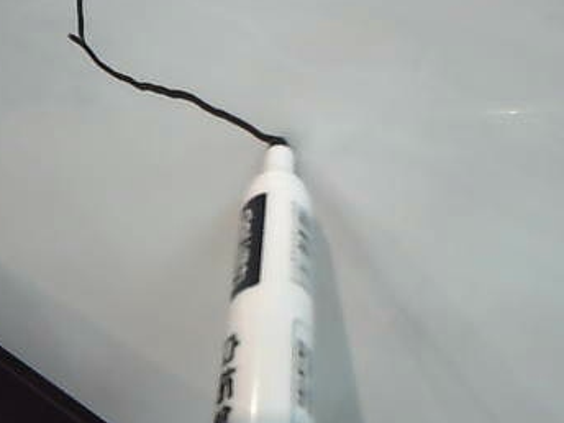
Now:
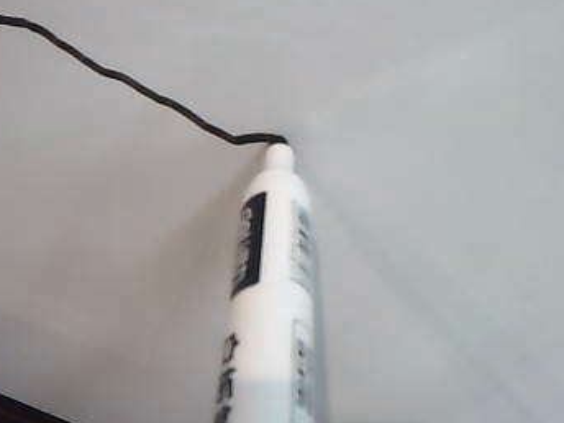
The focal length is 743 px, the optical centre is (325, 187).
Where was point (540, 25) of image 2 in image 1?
out of view
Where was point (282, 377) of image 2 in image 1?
moved
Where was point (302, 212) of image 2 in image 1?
moved
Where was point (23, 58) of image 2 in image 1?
[491, 261]
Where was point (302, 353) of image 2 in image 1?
moved
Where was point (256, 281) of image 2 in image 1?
moved
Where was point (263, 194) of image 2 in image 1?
moved
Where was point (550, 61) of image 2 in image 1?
out of view
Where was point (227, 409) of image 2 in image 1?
on the gripper
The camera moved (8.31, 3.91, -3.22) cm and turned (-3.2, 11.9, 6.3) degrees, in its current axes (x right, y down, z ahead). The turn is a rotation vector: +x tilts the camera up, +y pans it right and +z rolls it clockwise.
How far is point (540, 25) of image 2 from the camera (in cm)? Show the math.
Match in image 1: out of view, so can't triangulate
Depth by eye ≈ 14.4 cm
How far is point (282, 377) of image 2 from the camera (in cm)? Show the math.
Match in image 1: it moved, so can't triangulate
Depth by eye ≈ 10.8 cm
